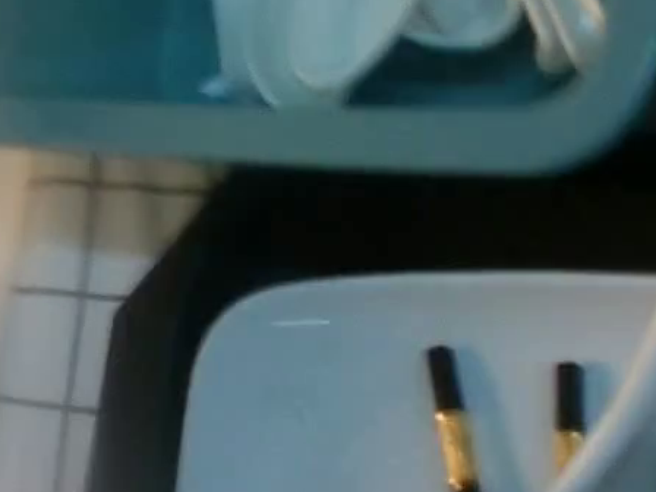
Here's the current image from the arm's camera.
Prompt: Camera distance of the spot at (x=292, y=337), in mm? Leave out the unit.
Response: 410

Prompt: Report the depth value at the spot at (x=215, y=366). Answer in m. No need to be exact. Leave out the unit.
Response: 0.42

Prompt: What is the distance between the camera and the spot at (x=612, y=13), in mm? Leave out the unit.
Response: 306

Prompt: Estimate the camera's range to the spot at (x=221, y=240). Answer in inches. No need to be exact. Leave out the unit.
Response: 17

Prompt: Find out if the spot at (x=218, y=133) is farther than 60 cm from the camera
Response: no

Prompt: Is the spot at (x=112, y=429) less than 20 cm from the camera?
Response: no

